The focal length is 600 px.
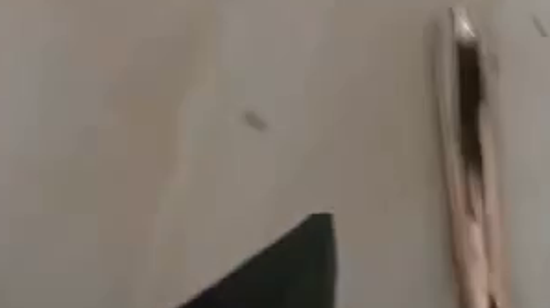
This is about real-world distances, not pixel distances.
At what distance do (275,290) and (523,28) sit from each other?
0.455ft

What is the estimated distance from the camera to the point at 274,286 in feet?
0.25

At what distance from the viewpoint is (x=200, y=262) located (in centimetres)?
14.8

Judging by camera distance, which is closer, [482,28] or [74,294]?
[74,294]

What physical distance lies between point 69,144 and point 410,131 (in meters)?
0.09

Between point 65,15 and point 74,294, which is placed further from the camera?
point 65,15

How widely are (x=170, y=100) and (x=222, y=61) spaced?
0.059 ft

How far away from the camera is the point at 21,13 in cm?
18.0

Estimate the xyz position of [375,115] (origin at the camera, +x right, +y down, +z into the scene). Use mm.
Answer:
(28, -11, 164)

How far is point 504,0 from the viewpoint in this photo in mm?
180

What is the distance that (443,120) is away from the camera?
0.16m

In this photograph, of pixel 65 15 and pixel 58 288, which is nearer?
pixel 58 288

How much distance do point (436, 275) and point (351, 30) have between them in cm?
7.6

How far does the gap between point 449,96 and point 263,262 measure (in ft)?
0.33

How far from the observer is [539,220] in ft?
0.49

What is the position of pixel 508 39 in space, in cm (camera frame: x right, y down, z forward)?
(7.2, -3.5, 17.4)

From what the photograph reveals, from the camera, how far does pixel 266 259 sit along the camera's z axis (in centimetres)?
8.6

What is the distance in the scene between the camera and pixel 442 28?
176 millimetres

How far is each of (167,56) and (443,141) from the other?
8.0 centimetres

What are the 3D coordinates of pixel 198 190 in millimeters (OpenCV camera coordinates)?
(-18, 9, 156)

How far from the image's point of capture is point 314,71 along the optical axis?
0.17 m
